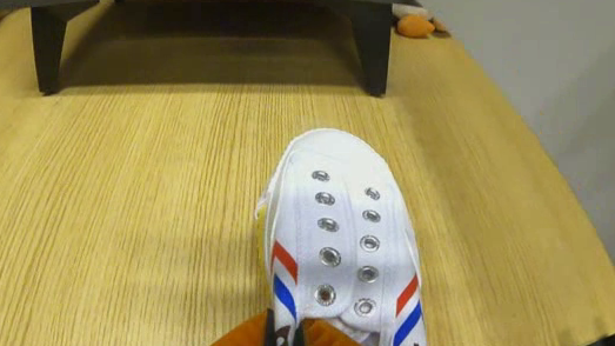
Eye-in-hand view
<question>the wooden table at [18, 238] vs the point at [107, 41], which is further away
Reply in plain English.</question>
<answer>The point at [107, 41] is further away.</answer>
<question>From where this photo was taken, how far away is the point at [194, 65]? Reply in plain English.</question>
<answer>34.5cm.</answer>
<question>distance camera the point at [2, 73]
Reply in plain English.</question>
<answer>30.5cm or so.</answer>
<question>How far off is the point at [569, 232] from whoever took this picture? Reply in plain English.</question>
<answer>The depth is 26.8cm.</answer>
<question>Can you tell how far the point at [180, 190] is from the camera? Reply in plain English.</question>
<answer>That's 24.8cm.</answer>
